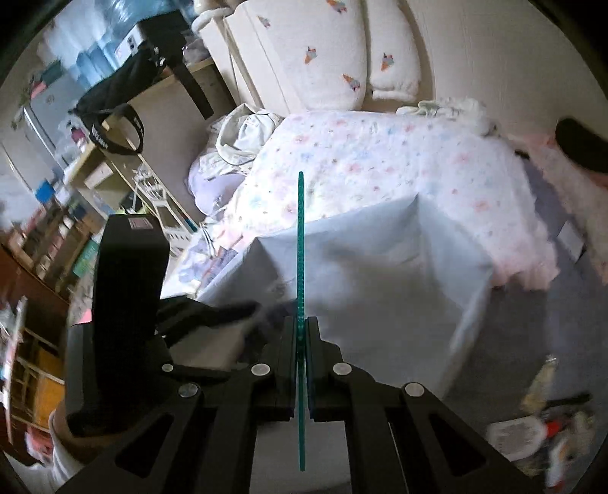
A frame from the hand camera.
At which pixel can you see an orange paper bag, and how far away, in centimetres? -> I can't find the orange paper bag in this picture.
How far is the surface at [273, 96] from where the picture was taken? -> about 54.3 centimeters
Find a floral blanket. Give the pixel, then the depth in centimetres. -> [380, 160], 37.2 centimeters
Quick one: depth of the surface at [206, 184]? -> about 52.9 centimeters
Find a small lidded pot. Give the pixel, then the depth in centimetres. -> I can't tell, because I don't see any small lidded pot.
